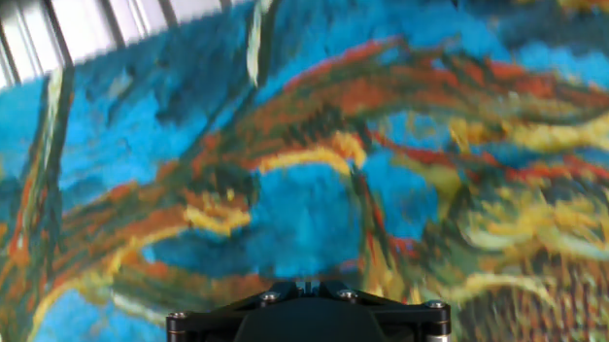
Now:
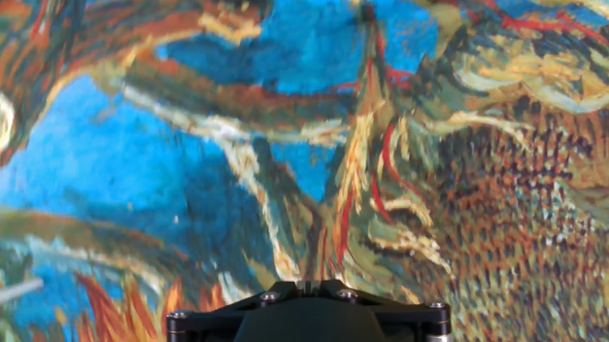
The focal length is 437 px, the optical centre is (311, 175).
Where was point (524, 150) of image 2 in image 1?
[550, 306]
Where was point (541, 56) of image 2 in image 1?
[553, 204]
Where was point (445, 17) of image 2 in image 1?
[442, 180]
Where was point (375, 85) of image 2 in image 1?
[379, 258]
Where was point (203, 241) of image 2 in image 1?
out of view
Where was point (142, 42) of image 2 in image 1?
[126, 245]
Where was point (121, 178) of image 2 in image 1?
out of view
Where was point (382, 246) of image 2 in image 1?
out of view
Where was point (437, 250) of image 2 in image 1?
out of view
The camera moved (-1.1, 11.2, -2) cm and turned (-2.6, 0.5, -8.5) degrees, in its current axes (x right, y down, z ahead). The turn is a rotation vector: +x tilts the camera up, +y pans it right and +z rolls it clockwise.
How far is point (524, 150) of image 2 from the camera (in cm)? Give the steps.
Match in image 1: (550, 306)
Lens distortion: small
With the camera's turn undone = (550, 306) rotated by (2.6, -0.5, 8.5) degrees = (522, 317)
Disparity in y = 317 − 150 = 167 px
Pixels from centre = 317 − 175 = 142 px
Depth = (focal length × move down − pixels from centre × move ahead) / disparity = (437 × 11.2 − 142 × (-2)) / 167 = (4894.4 − (-284)) / 167 = 5178.4 / 167 = 31.0 cm
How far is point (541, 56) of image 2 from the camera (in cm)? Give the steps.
Match in image 1: (553, 204)
Lens distortion: small
With the camera's turn undone = (553, 204) rotated by (2.6, -0.5, 8.5) degrees = (542, 219)
Disparity in y = 219 − 56 = 163 px
Pixels from centre = 219 − 175 = 44 px
Depth = (focal length × move down − pixels from centre × move ahead) / disparity = (437 × 11.2 − 44 × (-2)) / 163 = (4894.4 − (-88)) / 163 = 4982.4 / 163 = 30.6 cm
